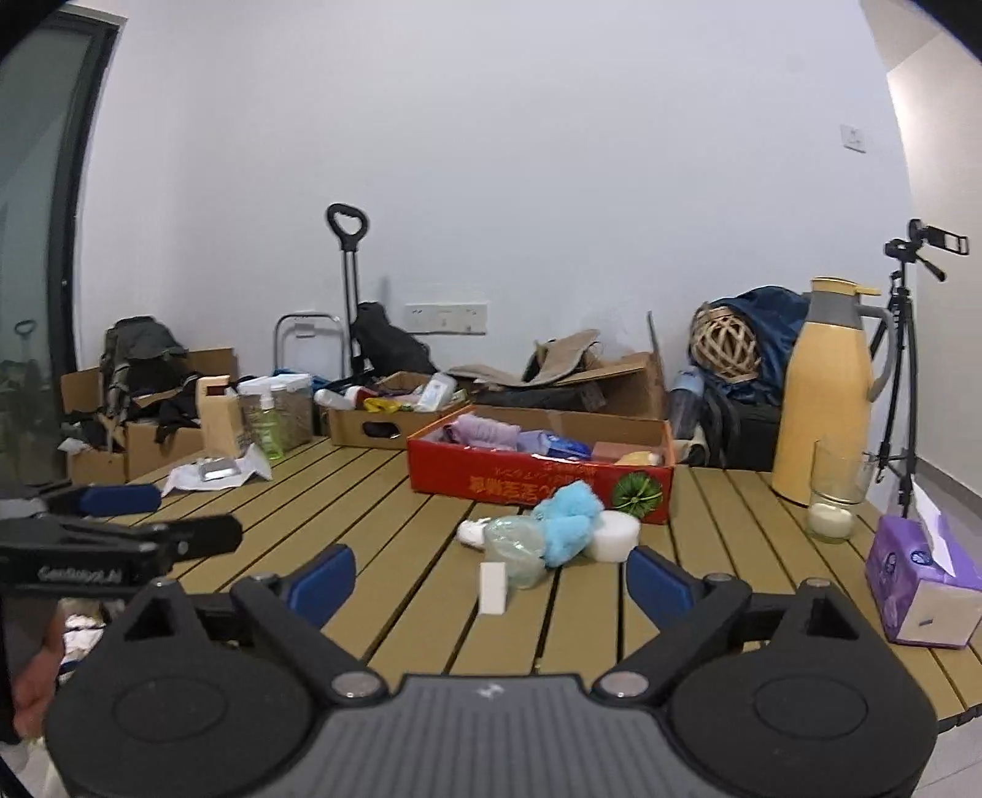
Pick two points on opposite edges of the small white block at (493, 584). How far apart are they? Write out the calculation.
Physical span ~ 4.3 cm
Opposite edges: (493, 561), (493, 614)
Span in pixels = 614 - 561 = 53 px
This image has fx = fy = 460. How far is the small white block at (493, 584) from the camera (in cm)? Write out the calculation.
Depth = focal length * physical span / span in pixels = 460 * 4.3 / 53 = 37.3 cm
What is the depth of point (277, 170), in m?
1.258
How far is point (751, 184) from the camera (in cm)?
96.8
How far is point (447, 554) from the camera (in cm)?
43.9
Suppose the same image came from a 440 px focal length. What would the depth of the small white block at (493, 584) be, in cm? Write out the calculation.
Depth = focal length * physical span / span in pixels = 440 * 4.3 / 53 = 35.7 cm
